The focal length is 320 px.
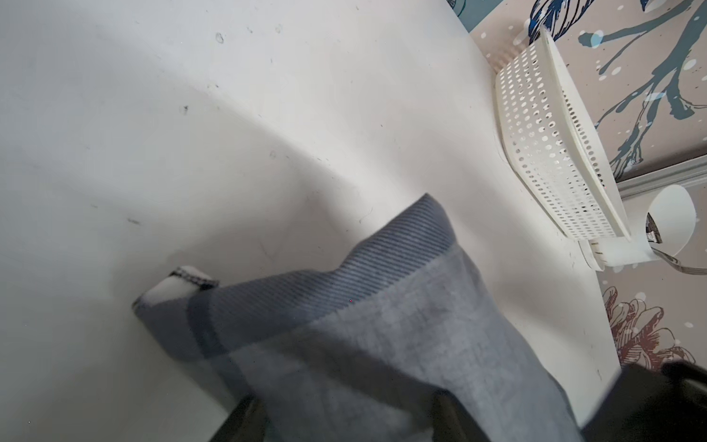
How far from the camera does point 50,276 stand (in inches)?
3.59

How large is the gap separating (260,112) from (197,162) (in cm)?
4.6

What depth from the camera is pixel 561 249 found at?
21.31 inches

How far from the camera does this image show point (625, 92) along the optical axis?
61.4 centimetres

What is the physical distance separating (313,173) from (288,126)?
27 mm

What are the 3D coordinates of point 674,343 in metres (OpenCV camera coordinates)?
(0.641, 0.230, 0.636)

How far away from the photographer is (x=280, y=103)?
0.175 metres

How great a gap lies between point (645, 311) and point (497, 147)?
0.563 m

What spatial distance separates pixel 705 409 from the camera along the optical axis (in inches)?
6.07

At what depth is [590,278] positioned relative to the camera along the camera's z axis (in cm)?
65.0

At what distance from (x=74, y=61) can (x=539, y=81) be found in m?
0.485

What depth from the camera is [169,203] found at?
0.391 feet

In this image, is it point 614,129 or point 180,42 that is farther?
point 614,129

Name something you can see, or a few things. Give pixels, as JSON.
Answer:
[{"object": "dark grey plaid pillowcase", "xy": [374, 331]}]

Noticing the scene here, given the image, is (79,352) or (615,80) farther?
(615,80)

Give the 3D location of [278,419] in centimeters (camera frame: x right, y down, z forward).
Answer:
(-2.3, 5.6, 9.5)

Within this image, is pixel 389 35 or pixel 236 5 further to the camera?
pixel 389 35

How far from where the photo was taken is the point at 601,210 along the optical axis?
47.3 cm
